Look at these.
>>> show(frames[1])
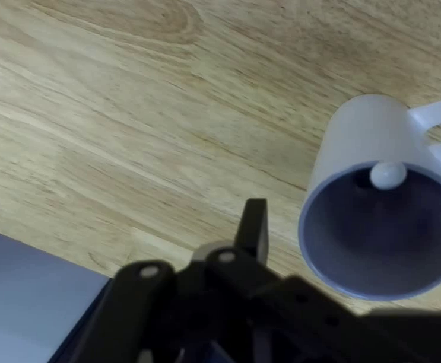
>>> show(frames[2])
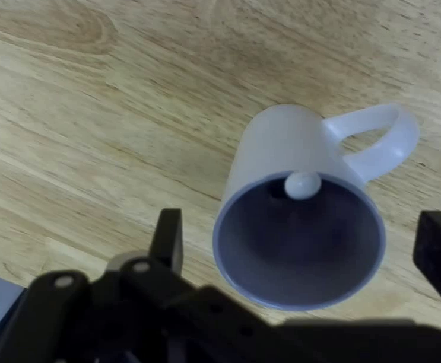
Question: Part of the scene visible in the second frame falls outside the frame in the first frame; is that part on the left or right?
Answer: right

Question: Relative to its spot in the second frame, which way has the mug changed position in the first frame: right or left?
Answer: right

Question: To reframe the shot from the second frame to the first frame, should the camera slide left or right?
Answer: left

